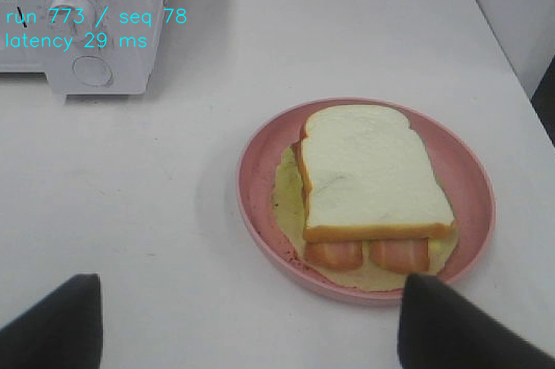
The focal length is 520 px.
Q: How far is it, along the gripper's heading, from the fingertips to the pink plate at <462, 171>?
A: 12.6 in ahead.
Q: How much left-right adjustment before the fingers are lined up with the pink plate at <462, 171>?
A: Something like 7.4 in right.
